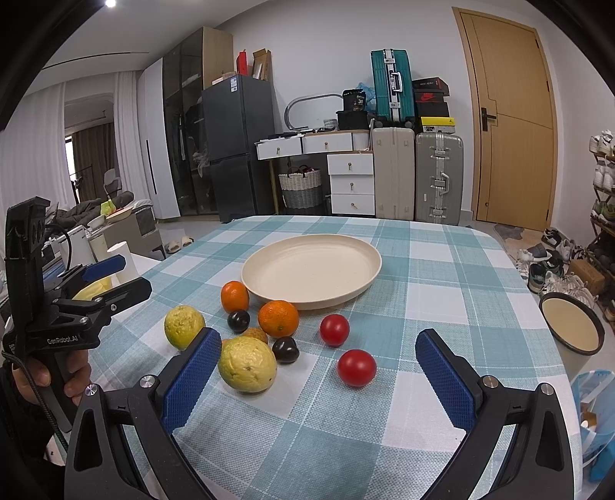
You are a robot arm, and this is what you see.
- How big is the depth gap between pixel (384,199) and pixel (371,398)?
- 148.6 centimetres
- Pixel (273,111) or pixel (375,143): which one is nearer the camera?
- pixel (375,143)
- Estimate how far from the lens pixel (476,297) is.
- 25.7 centimetres
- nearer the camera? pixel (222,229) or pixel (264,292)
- pixel (264,292)
